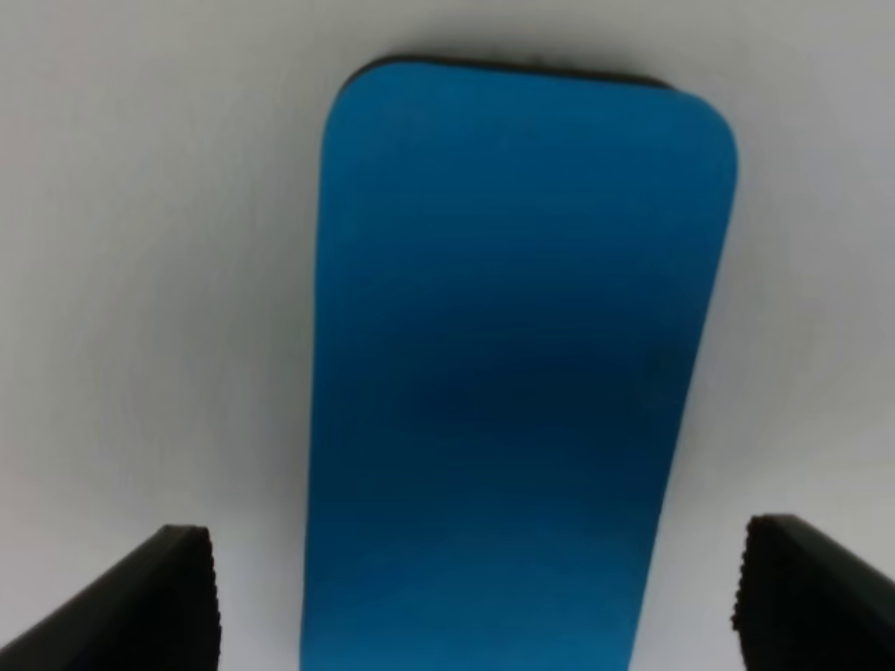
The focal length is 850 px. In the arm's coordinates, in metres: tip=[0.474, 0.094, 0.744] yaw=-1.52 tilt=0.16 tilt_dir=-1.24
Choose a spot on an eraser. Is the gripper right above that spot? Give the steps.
Eraser: at (511, 364)
Spot straight below the gripper: (468, 519)
Offset right in the picture ≈ 0.006 m
Offset up in the picture ≈ 0.025 m
Picture right, in the arm's axes = (cos(yaw), sin(yaw)) = (cos(-1.52), sin(-1.52)) = (0.051, -0.999)
Picture up, in the arm's axes = (-sin(yaw), cos(yaw)) = (0.999, 0.051)
Move = offset right × picture right + offset up × picture up = 0.006 × (0.051, -0.999) + 0.025 × (0.999, 0.051) = (0.025, -0.005) m
New position = tip + move = (0.474, 0.094) + (0.025, -0.005) = (0.499, 0.089) m
Length of the move = √(0.025² + (-0.005)²) = 0.025 m
Lined up (within 0.02 m)? 0.025 ≥ 0.02, so no
